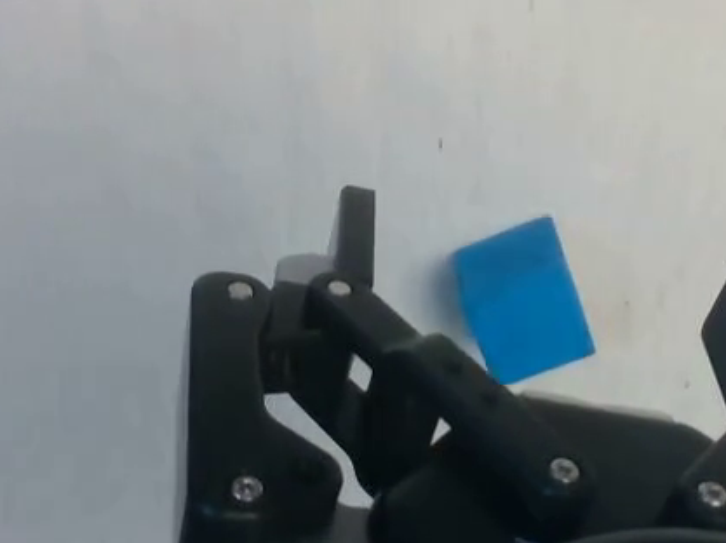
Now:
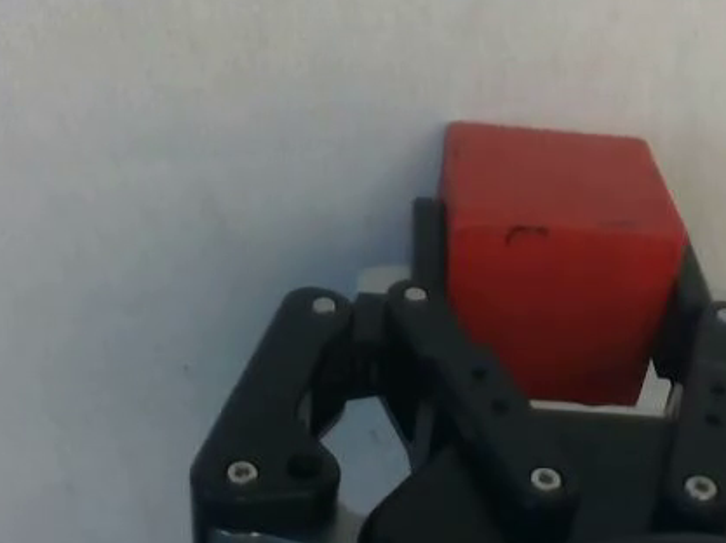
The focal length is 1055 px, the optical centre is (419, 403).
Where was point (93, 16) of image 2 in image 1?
out of view
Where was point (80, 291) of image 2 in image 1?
out of view
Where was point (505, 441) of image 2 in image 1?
moved
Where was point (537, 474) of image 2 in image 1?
moved
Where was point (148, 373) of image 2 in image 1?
out of view
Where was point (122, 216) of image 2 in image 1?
out of view
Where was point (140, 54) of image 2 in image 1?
out of view
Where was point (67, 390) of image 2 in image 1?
out of view
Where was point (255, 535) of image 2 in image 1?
moved
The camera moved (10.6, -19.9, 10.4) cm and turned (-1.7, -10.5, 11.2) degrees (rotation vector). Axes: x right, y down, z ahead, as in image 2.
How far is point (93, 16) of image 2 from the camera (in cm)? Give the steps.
Same point in image 1: out of view, so can't triangulate
Estimated depth ~ 24.6 cm
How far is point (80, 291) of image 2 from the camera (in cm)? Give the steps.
Same point in image 1: out of view, so can't triangulate
Estimated depth ~ 29.0 cm
